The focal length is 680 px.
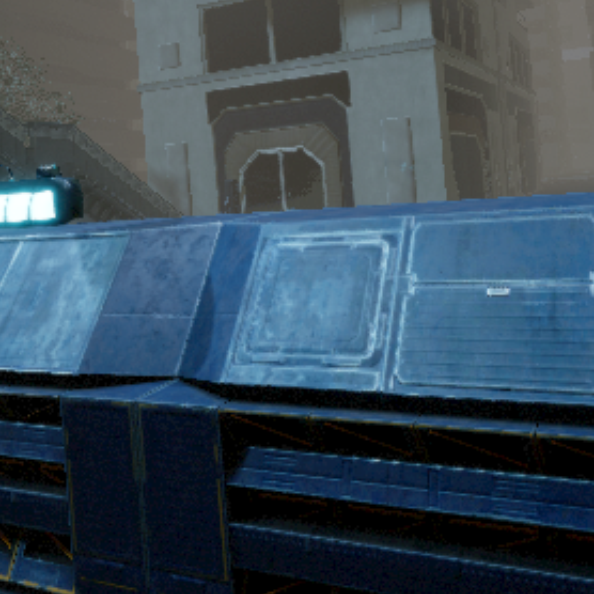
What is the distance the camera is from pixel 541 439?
281 centimetres

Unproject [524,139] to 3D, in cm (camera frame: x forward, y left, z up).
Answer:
(3738, -1300, 897)

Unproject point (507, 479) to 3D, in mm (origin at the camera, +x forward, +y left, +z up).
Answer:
(2988, -877, -725)

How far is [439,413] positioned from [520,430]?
0.39 meters

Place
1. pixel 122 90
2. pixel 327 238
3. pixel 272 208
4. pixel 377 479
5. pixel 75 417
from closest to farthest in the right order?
pixel 377 479
pixel 327 238
pixel 75 417
pixel 272 208
pixel 122 90

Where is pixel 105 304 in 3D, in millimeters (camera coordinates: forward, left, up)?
(4184, 1120, -12)

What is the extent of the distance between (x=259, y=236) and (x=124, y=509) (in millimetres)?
1578

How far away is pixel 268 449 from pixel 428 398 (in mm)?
865

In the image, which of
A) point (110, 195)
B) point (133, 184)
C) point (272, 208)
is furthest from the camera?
point (272, 208)

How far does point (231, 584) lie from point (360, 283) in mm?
1569

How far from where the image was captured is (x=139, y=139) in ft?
164

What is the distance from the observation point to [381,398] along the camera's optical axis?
3215 millimetres

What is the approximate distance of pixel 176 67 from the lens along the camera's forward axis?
25.5 metres

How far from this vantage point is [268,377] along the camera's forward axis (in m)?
3.48

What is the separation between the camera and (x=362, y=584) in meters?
3.34

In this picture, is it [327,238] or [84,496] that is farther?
[84,496]

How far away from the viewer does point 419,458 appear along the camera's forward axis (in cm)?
319

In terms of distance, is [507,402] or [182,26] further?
[182,26]

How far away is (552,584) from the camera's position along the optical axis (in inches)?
116

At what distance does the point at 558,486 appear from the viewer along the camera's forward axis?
114 inches

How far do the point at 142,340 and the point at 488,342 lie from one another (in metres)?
2.02

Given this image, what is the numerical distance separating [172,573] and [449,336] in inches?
74.4

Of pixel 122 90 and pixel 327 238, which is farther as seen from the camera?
pixel 122 90
